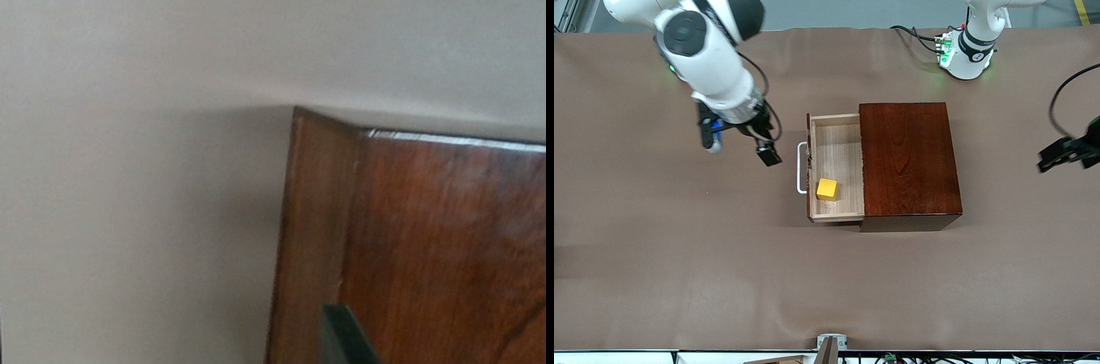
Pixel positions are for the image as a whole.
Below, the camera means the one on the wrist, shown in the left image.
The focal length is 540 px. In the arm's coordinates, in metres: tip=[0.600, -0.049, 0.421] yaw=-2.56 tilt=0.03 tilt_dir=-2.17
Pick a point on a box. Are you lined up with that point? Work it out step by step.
Box: at (497, 278)
Going straight down, the gripper lands at: (172, 156)
Error right in the image ≈ 0.237 m
Error up in the image ≈ -0.069 m
Image right, in the arm's axes = (cos(yaw), sin(yaw)) = (cos(-2.56), sin(-2.56)) = (-0.836, -0.549)
Image up, in the arm's axes = (-sin(yaw), cos(yaw)) = (0.549, -0.836)
Move = error right × image right + error up × image up = 0.237 × (-0.836, -0.549) + (-0.069) × (0.549, -0.836) = (-0.236, -0.072) m
Target = tip + move = (0.600, -0.049) + (-0.236, -0.072) = (0.364, -0.121) m
Length of the move = √((-0.236)² + (-0.072)²) = 0.247 m
Lined up (within 0.02 m)? 0.247 ≥ 0.02, so no
